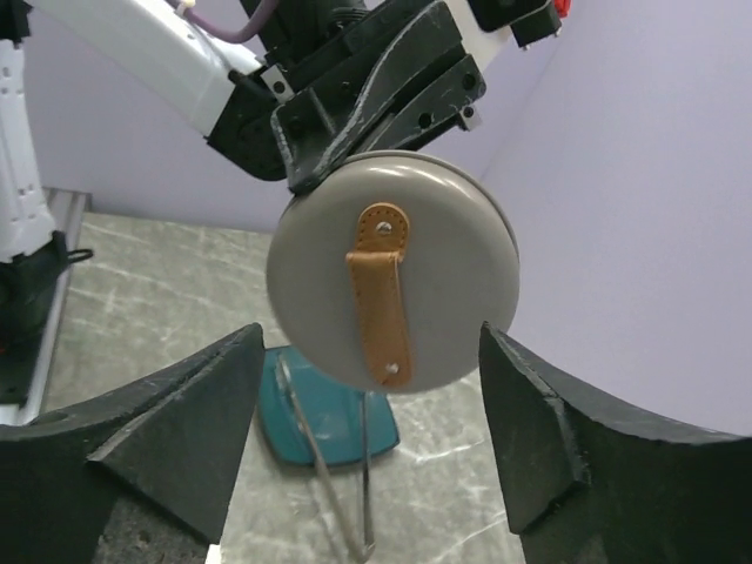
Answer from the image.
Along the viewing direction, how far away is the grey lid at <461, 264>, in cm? 17.9 centimeters
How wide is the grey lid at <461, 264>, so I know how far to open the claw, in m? 0.103 meters
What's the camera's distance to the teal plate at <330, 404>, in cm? 62.9 centimeters
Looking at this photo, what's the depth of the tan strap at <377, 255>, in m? 0.168 meters
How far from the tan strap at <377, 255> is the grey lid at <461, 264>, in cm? 3.4 centimeters
